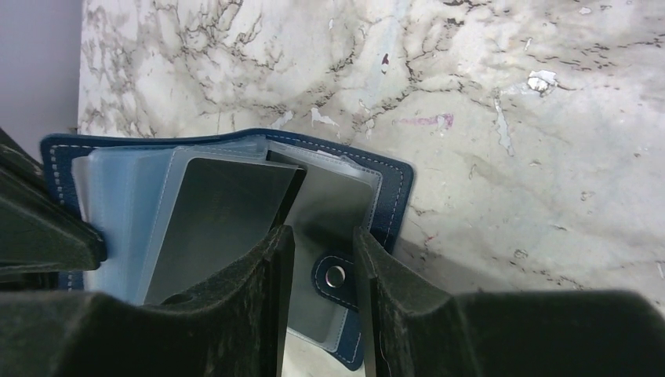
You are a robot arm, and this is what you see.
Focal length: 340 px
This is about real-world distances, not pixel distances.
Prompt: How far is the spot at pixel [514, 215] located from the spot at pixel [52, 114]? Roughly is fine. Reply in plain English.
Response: That's roughly 654 millimeters.

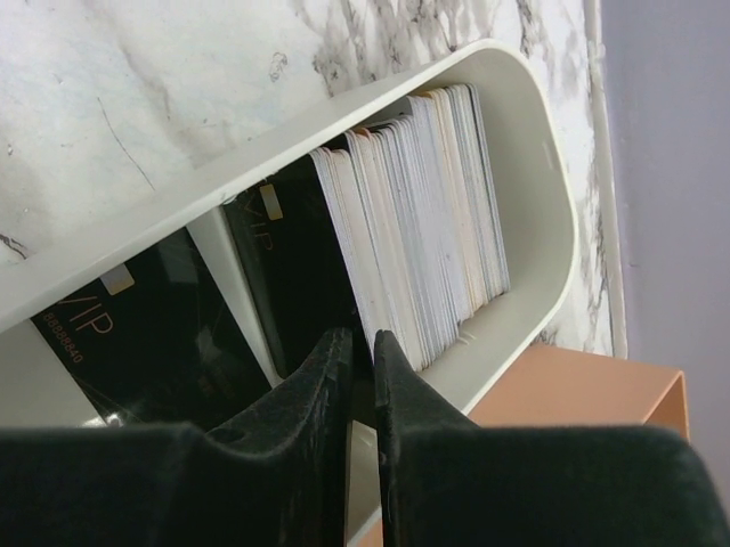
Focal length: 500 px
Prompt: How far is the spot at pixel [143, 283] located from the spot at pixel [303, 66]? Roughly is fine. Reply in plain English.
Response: That's roughly 107 millimeters.

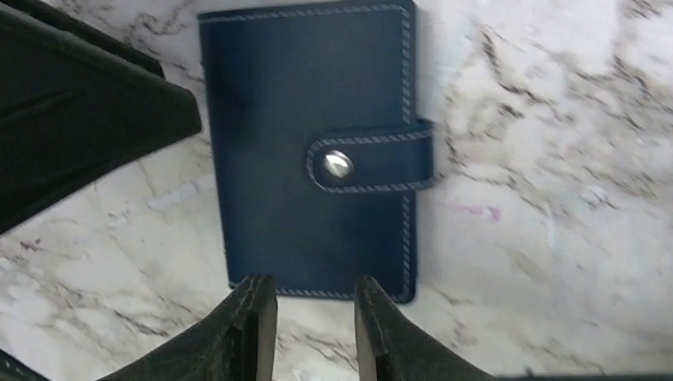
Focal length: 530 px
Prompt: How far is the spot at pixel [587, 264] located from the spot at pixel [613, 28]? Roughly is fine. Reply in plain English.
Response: That's roughly 76 millimeters.

